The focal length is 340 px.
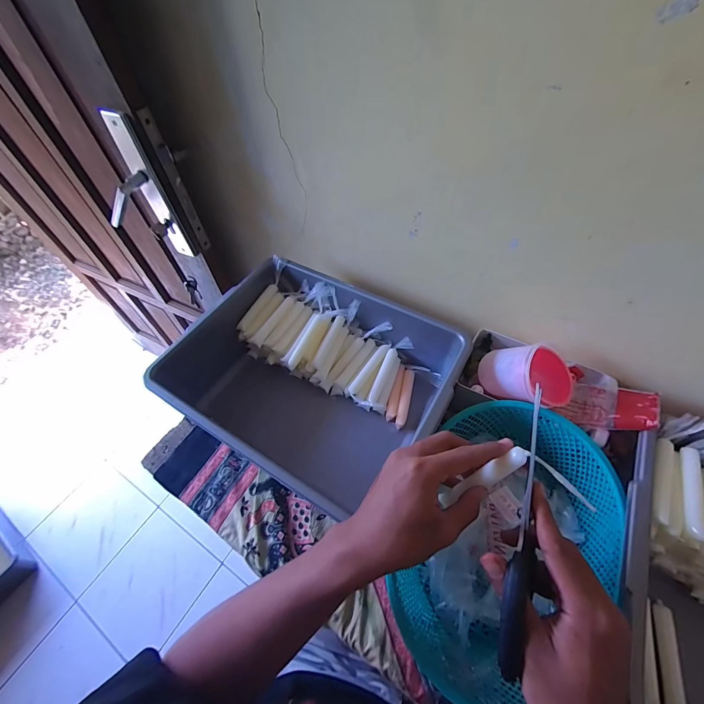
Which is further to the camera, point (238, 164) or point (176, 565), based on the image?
point (176, 565)

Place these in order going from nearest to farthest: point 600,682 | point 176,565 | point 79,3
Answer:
point 600,682
point 79,3
point 176,565

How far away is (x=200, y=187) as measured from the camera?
0.603 meters

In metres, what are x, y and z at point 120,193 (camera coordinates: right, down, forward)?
(-0.365, -0.249, 0.532)

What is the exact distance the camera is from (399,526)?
0.269 meters

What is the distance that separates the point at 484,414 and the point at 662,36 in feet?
1.242

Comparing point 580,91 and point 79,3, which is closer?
point 580,91

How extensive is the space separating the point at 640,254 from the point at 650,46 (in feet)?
0.588

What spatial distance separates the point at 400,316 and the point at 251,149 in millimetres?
364

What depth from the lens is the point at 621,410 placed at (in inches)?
17.05

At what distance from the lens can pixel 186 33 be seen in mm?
475

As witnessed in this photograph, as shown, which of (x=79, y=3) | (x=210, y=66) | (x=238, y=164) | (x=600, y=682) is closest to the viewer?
(x=600, y=682)

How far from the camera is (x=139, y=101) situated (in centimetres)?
48.4

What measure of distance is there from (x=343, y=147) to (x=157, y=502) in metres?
1.205

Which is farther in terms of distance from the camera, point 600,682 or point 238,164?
point 238,164

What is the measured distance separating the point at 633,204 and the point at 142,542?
1.408 metres

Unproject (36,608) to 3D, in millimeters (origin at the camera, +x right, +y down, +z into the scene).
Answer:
(-959, 780, 1029)

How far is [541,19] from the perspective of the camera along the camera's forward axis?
0.274 m

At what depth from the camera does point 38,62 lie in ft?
1.660

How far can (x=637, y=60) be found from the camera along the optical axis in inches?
10.22

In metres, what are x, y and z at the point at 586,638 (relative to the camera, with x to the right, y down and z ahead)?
(0.161, 0.197, 0.233)

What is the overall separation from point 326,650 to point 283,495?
0.732 ft

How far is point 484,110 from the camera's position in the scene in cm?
34.2
